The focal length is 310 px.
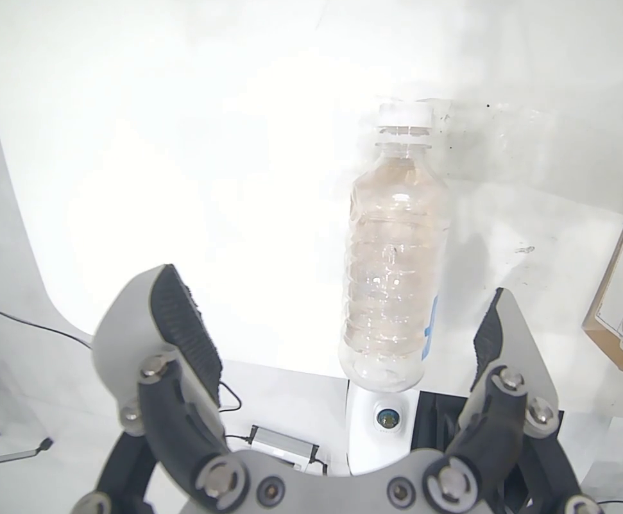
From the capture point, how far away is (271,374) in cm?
117.5

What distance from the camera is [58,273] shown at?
307mm

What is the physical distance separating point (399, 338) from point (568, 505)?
5.25 inches

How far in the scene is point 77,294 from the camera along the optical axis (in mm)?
314

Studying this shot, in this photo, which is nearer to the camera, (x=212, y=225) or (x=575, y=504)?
(x=575, y=504)

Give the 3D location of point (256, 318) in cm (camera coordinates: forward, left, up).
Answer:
(28.2, 5.0, -5.6)

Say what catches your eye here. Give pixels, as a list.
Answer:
- clear plastic bottle (395, 267)

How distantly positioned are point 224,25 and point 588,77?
0.735 feet

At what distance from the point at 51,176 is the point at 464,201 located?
33.1cm

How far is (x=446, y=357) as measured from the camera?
256 millimetres

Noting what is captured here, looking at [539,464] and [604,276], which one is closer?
[539,464]

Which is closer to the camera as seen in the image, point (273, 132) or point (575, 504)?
point (575, 504)

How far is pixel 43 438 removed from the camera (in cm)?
159.5

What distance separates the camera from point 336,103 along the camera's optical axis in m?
0.20

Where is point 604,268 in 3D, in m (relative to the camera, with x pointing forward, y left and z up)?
(0.199, -0.215, -0.007)

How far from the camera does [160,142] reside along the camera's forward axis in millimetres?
237

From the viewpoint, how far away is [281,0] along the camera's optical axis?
18.7 centimetres

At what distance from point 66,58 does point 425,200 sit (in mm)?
270
